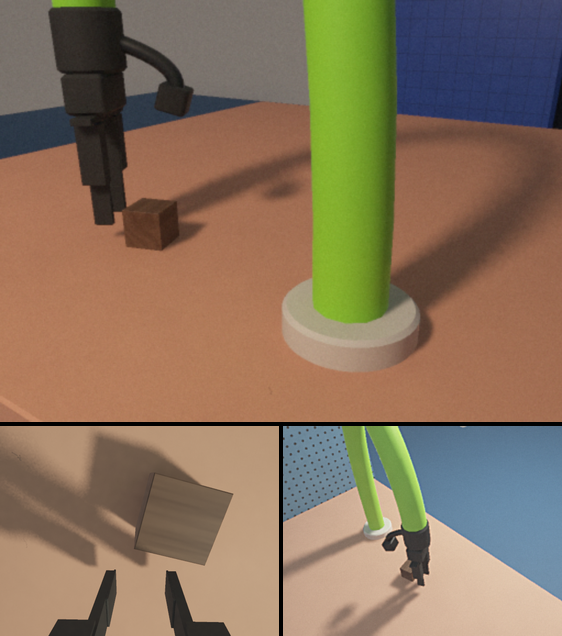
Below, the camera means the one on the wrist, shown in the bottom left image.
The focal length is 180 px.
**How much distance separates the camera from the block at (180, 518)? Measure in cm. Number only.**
8.2

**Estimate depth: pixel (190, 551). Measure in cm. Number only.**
8.7

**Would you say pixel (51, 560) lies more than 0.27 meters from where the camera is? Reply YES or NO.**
NO

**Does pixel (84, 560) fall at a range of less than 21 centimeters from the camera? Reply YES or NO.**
YES

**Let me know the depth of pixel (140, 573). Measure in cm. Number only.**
13.1

